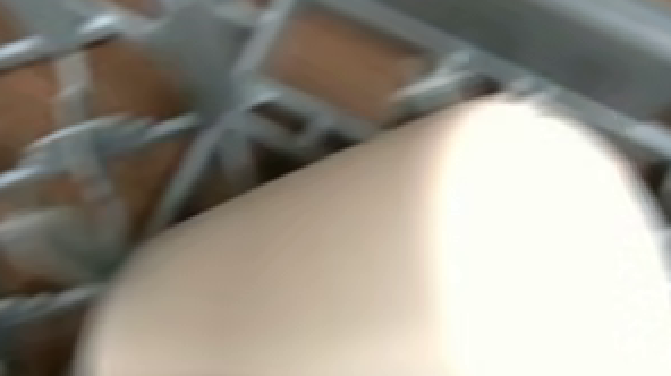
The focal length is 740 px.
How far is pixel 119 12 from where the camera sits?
0.700 ft

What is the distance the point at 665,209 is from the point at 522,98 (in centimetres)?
5.1

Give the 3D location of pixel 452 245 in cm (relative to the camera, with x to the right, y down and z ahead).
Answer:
(1.7, 0.8, 10.6)

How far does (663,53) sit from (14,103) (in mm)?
181

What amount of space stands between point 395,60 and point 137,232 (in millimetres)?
93

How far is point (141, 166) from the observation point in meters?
0.21

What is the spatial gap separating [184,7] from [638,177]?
148mm

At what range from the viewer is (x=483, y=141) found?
4.43 inches

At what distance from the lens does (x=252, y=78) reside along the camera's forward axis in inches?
8.20

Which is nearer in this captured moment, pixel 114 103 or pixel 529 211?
pixel 529 211

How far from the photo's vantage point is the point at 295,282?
117 millimetres

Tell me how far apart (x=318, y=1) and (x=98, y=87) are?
2.80 inches

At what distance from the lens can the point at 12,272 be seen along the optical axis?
20.3 cm

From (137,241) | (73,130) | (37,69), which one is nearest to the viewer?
(73,130)

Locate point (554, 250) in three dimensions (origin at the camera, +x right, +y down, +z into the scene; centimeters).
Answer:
(3.2, 0.9, 10.9)

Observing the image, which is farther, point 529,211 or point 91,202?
point 91,202

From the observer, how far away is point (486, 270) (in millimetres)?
105

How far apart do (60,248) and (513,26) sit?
136 mm

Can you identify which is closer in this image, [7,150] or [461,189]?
[461,189]

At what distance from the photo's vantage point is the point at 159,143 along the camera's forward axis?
0.21 meters

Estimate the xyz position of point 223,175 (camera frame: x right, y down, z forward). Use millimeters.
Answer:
(-31, -3, 205)

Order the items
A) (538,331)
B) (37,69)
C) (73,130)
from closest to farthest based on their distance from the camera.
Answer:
(538,331) → (73,130) → (37,69)

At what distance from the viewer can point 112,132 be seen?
191 millimetres
